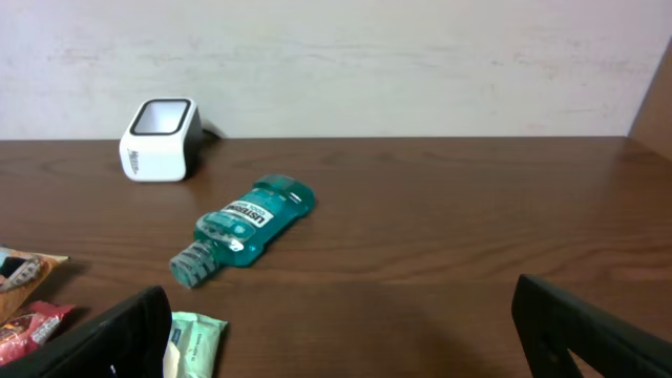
Would a move to the left bring the gripper in line with the snack bag at pixel column 26, row 267? Return JSON. Answer: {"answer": true}
Side offset from my fingertips to the blue bottle at pixel column 234, row 230? Measure in metres. Return JSON. Count left as positive. Answer: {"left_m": 0.098}
How far ahead of your fingertips is the blue bottle at pixel column 234, row 230, counting only the way the gripper faces? Measure in metres. Return JSON. Answer: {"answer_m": 0.214}
